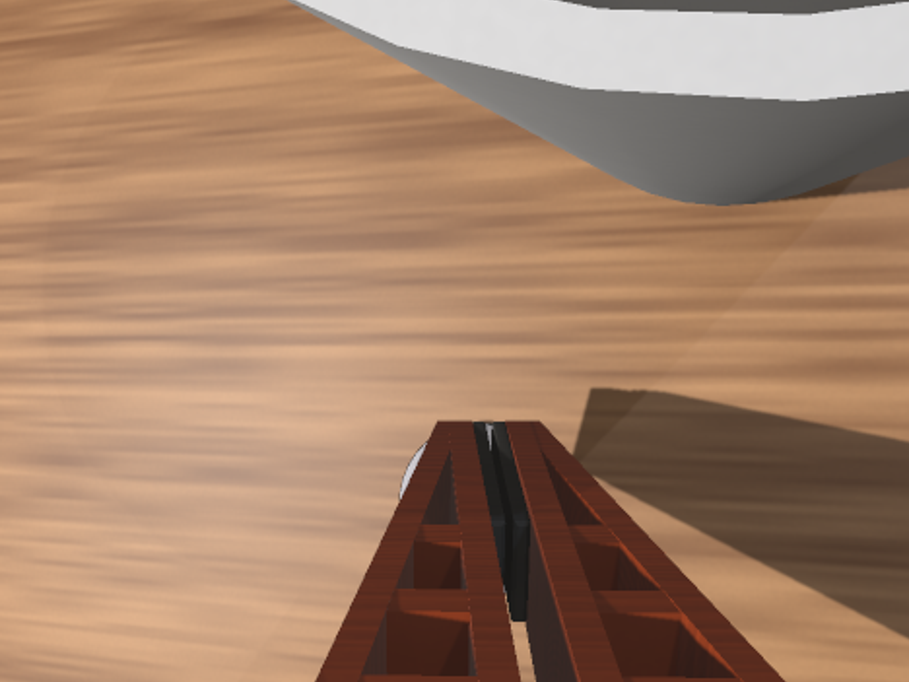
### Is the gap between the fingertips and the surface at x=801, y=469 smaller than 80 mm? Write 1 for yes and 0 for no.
1

